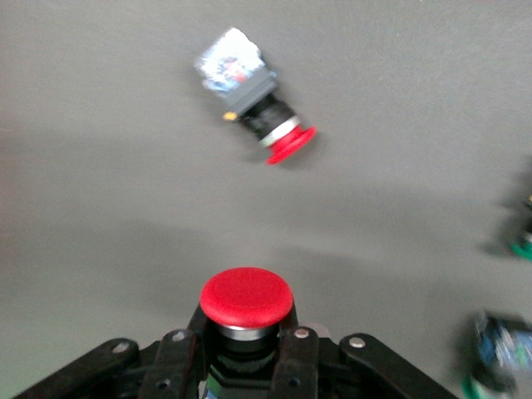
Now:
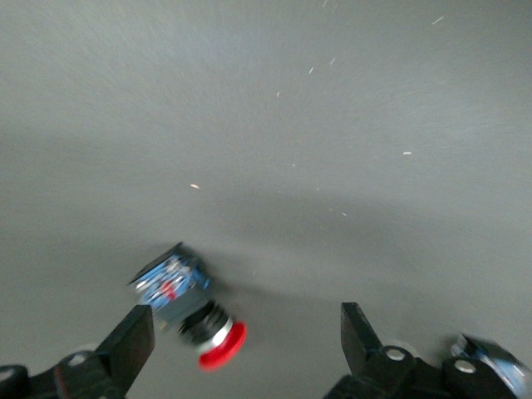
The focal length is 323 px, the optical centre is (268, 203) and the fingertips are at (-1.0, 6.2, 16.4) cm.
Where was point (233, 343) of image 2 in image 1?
[298, 138]
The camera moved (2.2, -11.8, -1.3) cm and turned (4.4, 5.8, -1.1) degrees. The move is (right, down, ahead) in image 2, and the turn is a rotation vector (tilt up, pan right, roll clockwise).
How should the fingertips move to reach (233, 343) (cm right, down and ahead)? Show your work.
Same point in image 1: (298, 138)
Lens distortion: small
Without the rotation = (298, 138) rotated by (-4.4, -5.8, 1.1) degrees = (266, 164)
Disparity in y = 164 - 343 = -179 px
Pixels from centre = 164 - 203 = -39 px
Depth = (focal length * move down - pixels from centre * move ahead) / disparity = (323 * (-11.8) - (-39) * (-1.3)) / (-179) = (-3811.4 - 50.7) / (-179) = -3862.1 / (-179) = 21.6 cm
Right of the camera ≈ -2.4 cm
Down from the camera ≈ 9.5 cm
From the fingertips = (right, down, depth) - fingertips = (-2.4, 9.5, 21.6) - (-1.0, 6.2, 16.4) = (-1.4, 3.3, 5.2) cm
Would closing now pinch that exact spot? no
